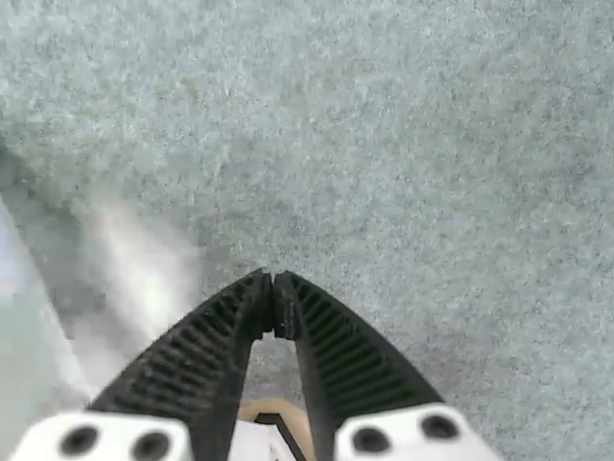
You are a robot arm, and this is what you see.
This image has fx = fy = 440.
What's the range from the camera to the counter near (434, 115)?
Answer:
25.9 cm
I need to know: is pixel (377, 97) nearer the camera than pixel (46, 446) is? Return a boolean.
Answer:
false
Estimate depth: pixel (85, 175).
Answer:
25.4 cm
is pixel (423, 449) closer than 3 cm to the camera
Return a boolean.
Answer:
false
